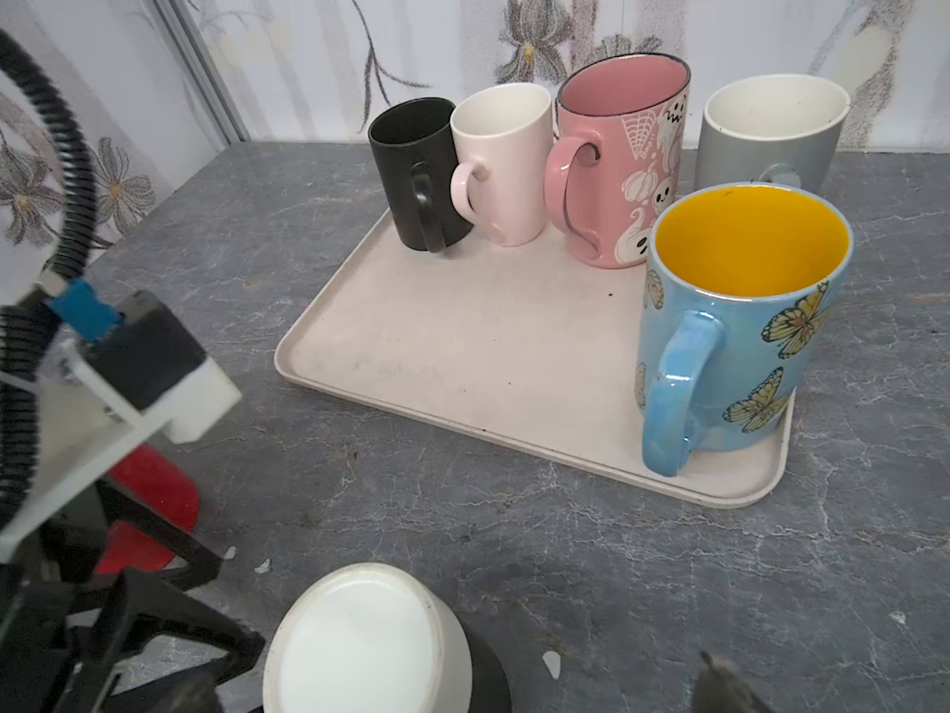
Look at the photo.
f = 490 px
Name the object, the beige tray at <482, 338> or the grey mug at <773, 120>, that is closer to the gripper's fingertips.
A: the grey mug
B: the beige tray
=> B
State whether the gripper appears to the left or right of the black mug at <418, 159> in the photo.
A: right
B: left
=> A
